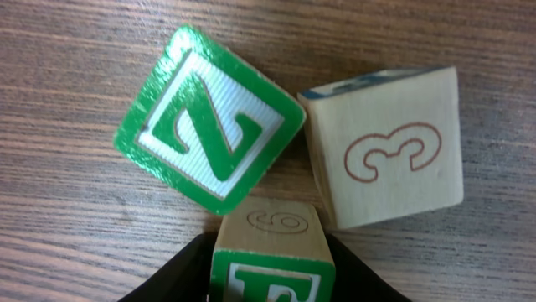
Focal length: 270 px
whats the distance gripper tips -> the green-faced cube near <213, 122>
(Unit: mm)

58 mm

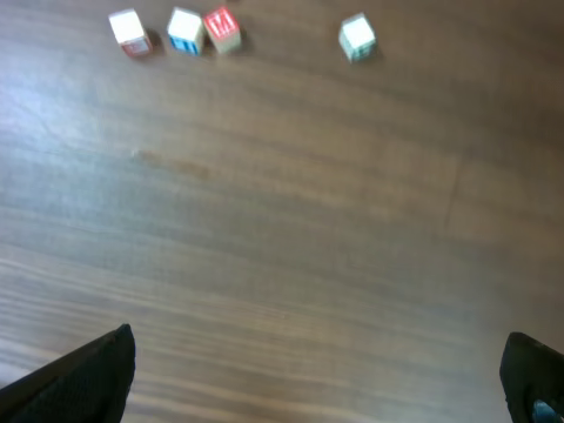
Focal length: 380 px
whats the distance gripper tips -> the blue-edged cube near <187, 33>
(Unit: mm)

427 mm

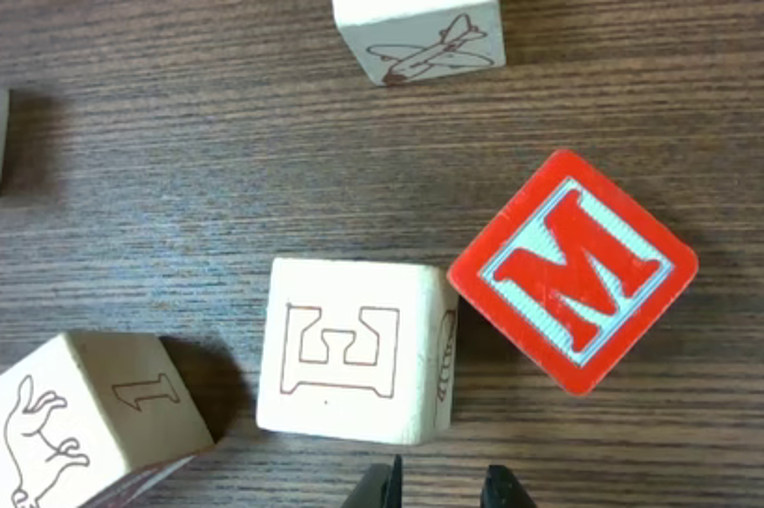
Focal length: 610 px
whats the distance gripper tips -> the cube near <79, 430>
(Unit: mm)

68 mm

